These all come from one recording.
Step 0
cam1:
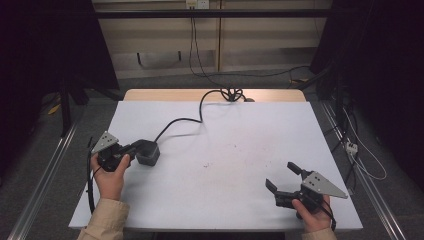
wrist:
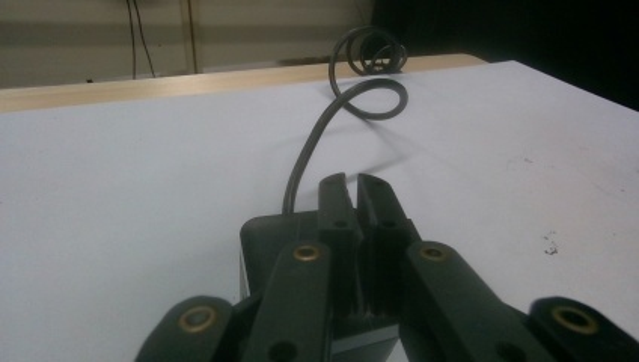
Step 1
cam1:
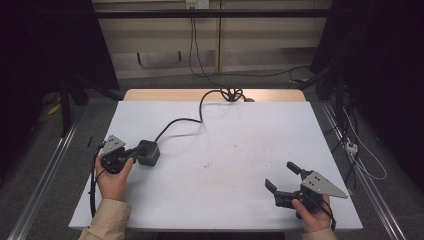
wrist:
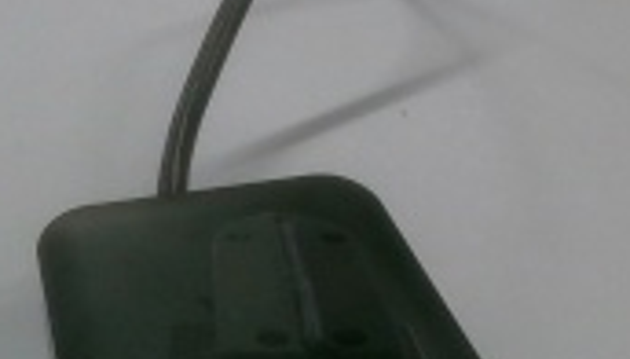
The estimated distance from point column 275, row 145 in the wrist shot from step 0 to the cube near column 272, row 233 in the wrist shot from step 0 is 17.5 cm.
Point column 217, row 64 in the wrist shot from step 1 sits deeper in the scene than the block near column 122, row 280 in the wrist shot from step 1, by 10.2 cm.
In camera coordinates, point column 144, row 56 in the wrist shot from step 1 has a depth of 26.9 cm.
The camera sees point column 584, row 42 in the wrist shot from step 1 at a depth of 31.5 cm.
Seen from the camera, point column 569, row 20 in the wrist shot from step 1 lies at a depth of 32.7 cm.
